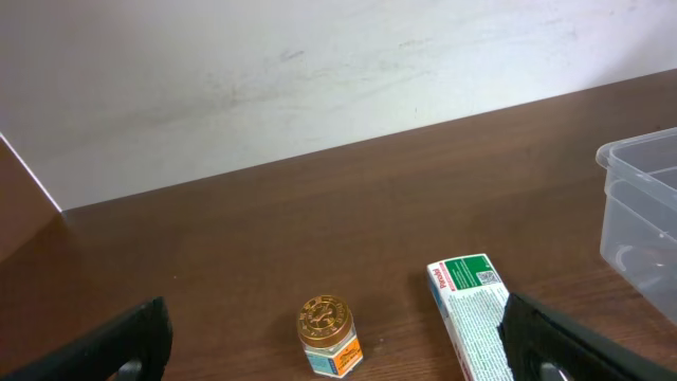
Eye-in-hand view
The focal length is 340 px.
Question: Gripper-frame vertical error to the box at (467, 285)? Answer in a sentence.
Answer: The up/down offset of the box at (467, 285) from the tool axis, in gripper coordinates, is 11.1 cm down.

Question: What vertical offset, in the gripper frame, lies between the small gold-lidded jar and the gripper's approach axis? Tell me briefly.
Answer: Should be 11.7 cm down.

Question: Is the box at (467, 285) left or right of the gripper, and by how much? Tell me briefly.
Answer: Estimate: 10.0 cm to the right.

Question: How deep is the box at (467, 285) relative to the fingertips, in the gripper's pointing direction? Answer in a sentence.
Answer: It's 13.7 cm.

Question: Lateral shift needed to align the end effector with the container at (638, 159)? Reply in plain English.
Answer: 22.7 cm to the right to line up with the container at (638, 159).

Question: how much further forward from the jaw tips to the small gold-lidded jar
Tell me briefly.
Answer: Approx. 9.5 cm.

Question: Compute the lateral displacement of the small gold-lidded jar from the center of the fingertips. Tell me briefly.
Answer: Approximately 0.7 cm to the left.

